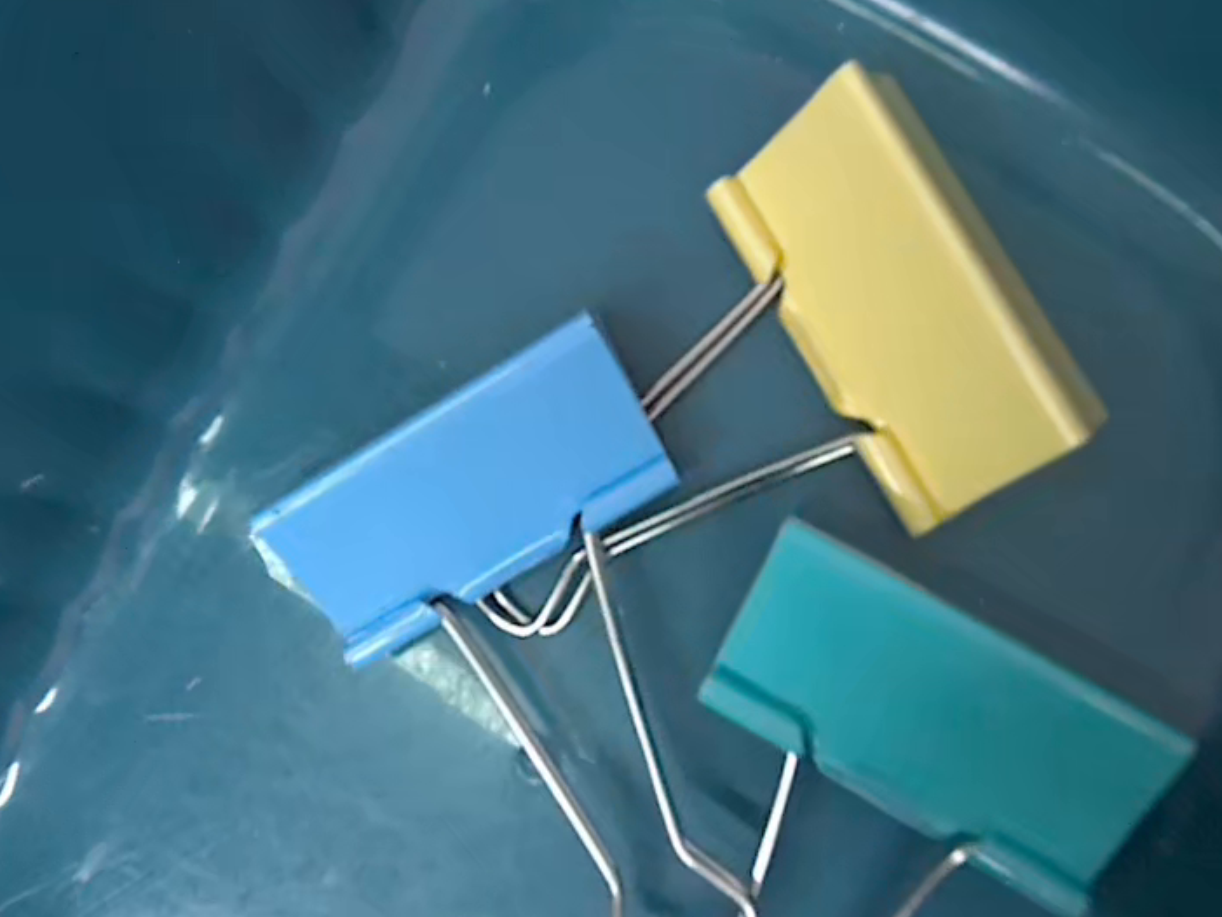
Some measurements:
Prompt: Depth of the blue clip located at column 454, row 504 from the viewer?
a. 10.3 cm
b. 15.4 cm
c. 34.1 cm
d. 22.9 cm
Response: b

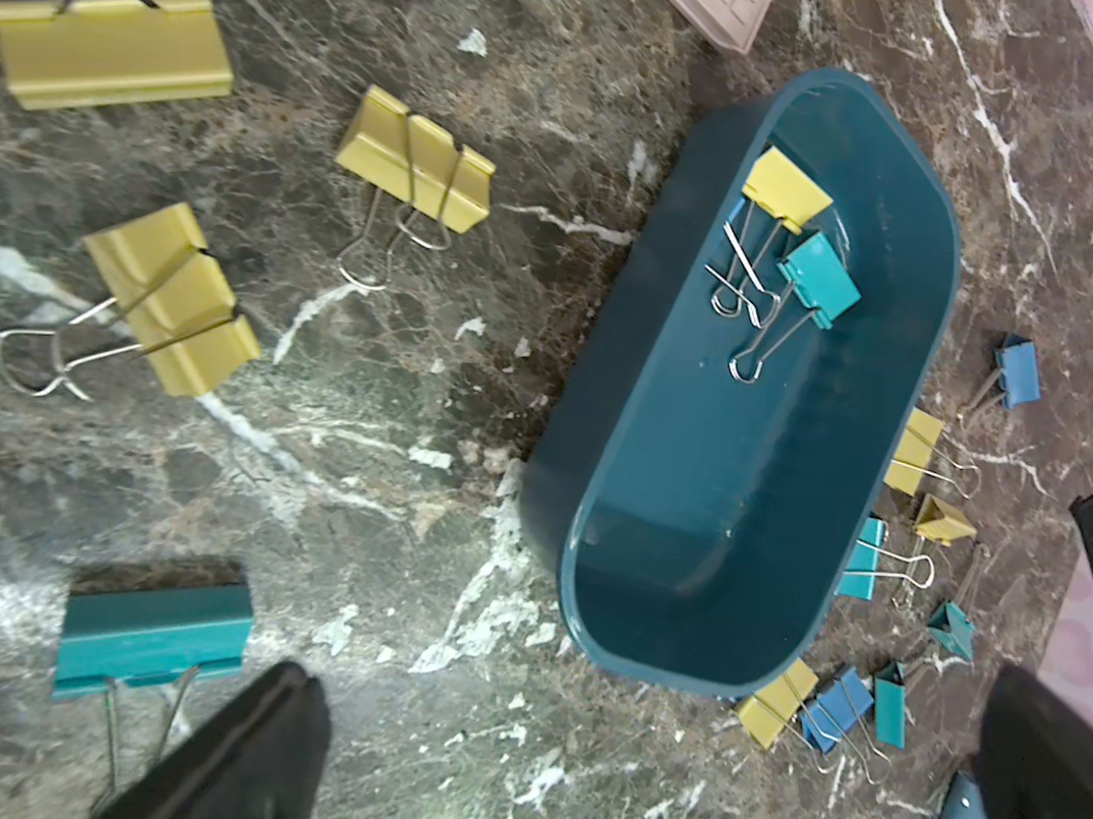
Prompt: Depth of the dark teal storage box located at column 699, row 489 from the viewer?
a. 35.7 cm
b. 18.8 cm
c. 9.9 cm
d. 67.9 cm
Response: a

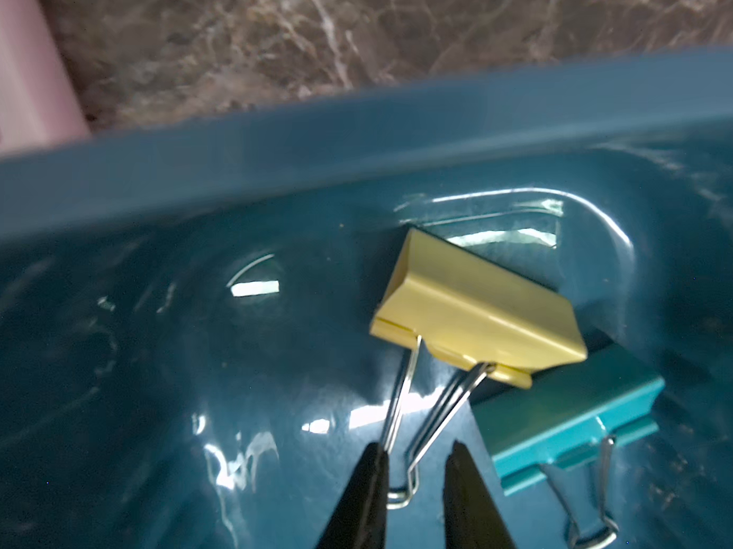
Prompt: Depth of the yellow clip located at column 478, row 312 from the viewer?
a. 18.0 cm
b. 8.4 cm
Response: b

